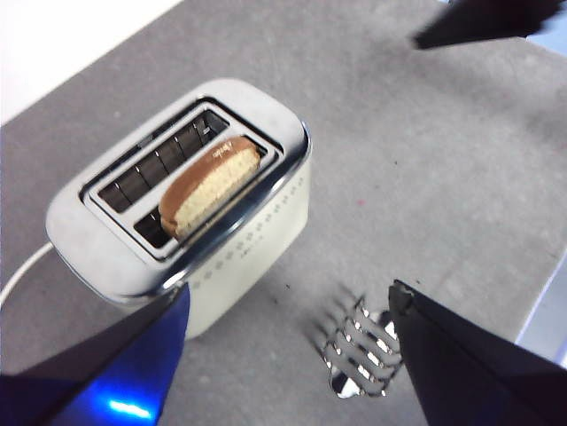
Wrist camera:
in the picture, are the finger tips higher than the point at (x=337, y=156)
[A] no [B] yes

A

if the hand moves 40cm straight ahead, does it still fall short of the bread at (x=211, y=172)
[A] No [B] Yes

A

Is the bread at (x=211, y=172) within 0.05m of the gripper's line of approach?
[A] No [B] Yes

A

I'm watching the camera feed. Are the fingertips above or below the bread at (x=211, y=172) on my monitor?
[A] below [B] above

A

